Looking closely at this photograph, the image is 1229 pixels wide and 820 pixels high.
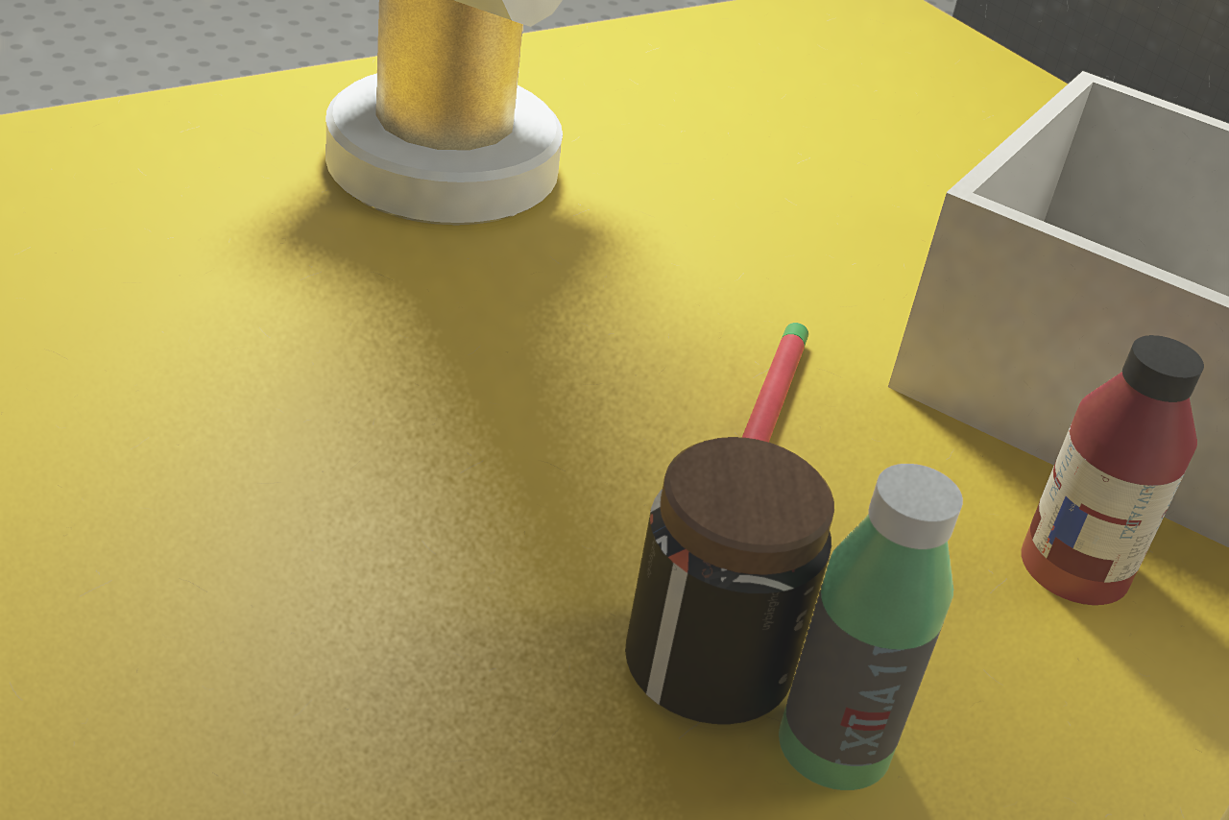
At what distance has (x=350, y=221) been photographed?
853 mm

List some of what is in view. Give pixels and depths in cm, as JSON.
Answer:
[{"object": "jar", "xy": [729, 579], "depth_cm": 53.9}, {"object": "marker", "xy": [777, 383], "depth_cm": 75.7}]

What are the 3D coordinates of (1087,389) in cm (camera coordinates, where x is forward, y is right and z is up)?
(72.3, 23.3, 1.0)

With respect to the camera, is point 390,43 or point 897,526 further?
point 390,43

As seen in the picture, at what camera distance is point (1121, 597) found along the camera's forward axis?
2.234 ft

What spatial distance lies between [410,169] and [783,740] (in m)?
0.415

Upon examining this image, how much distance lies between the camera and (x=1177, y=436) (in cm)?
62.3

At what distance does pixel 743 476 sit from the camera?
559 mm

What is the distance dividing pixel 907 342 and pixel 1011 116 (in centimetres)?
38.3

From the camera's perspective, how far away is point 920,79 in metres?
1.111

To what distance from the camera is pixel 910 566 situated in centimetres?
50.9

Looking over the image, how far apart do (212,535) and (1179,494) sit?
460 millimetres

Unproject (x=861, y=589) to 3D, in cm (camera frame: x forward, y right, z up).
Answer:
(51.7, 8.7, -6.3)

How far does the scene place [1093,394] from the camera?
0.645m

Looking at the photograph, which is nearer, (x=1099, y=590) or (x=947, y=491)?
(x=947, y=491)

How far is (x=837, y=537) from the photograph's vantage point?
0.690 metres

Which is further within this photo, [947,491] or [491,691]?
[491,691]

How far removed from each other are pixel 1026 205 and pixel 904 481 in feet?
1.252
